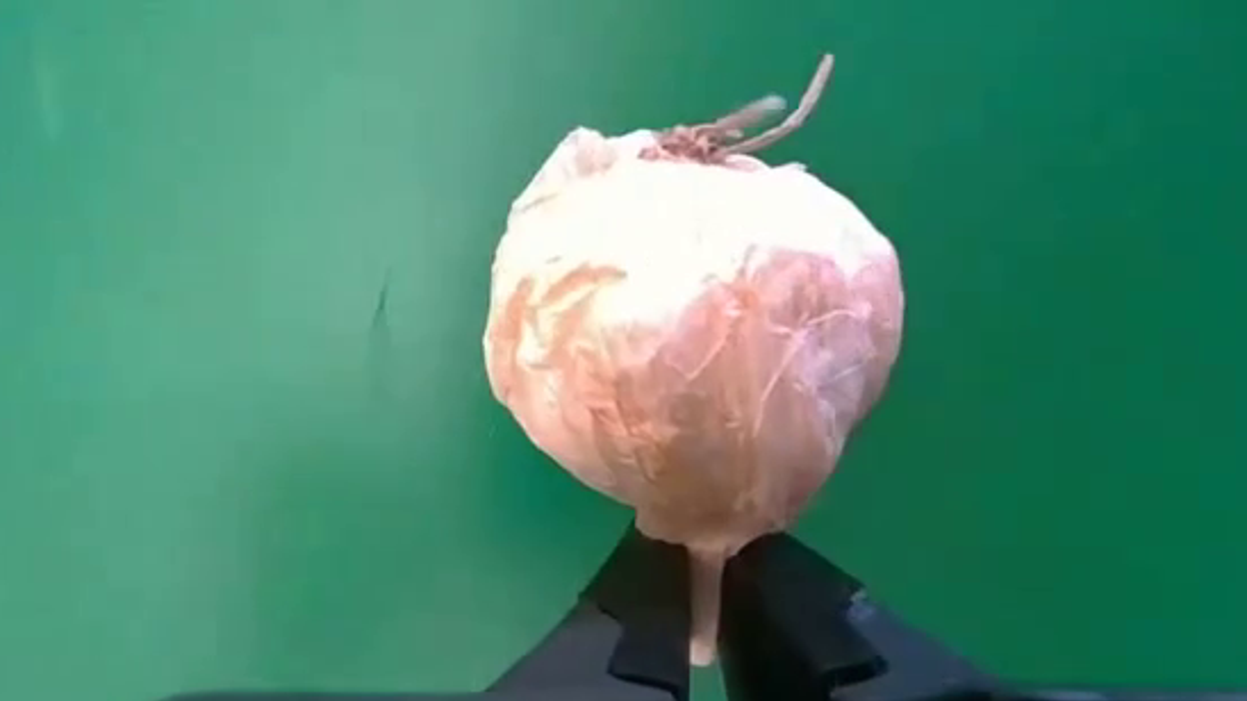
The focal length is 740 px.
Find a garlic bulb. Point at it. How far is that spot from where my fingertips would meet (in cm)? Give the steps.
Where the fingertips would meet: at (691, 547), depth ≈ 11.0 cm
Garlic bulb: at (699, 299), depth ≈ 7.8 cm
Ahead = object depth − fingertip depth = 7.8 − 11.0 = -3.2 cm
Right of the fingertips ≈ -0.2 cm
Down from the fingertips ≈ -3.2 cm
Straight-line distance = √(ahead² + right² + down²) = √((-3.2)² + (-0.2)² + (-3.2)²) = 4.5 cm
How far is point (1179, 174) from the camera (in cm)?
14.3
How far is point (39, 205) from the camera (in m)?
0.119
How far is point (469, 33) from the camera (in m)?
0.123
